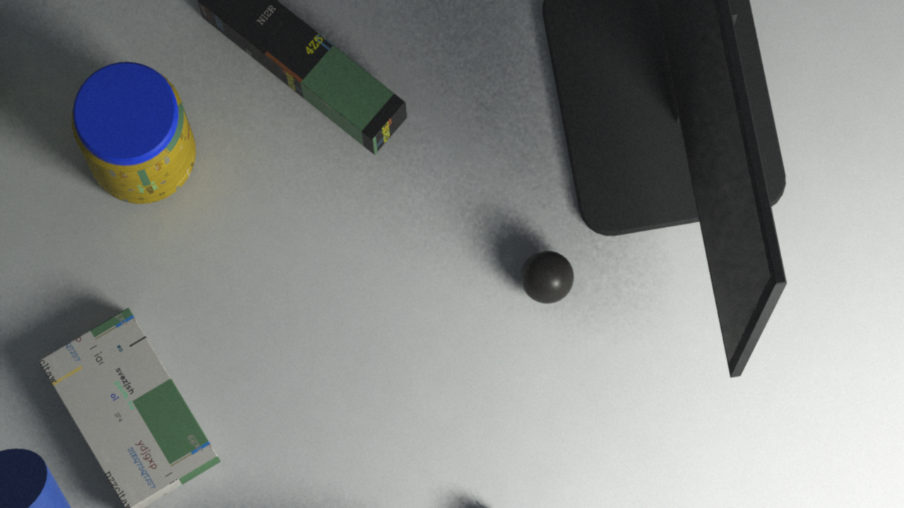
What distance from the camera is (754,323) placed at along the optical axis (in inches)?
76.52

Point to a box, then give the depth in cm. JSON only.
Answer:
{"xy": [129, 411], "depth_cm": 220.8}

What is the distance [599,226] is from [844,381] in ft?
0.76

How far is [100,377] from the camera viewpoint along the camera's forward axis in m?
2.21

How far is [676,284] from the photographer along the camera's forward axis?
7.402 ft

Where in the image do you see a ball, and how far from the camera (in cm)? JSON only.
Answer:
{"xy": [546, 276], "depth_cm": 221.5}

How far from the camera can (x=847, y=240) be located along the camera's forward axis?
226.4 centimetres

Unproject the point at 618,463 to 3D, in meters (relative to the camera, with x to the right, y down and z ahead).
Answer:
(0.132, 0.167, 2.222)

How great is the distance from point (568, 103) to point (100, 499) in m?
0.49

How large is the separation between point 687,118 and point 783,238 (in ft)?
0.63

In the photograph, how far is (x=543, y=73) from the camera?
7.540ft

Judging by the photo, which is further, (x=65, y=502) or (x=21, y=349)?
(x=21, y=349)

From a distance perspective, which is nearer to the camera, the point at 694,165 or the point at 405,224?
the point at 694,165

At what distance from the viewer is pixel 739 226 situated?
6.353 feet

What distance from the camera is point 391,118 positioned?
2243mm

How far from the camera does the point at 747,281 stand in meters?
1.94

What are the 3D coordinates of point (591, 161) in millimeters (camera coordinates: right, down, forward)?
(113, -75, 2270)

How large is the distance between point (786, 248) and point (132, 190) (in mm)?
529
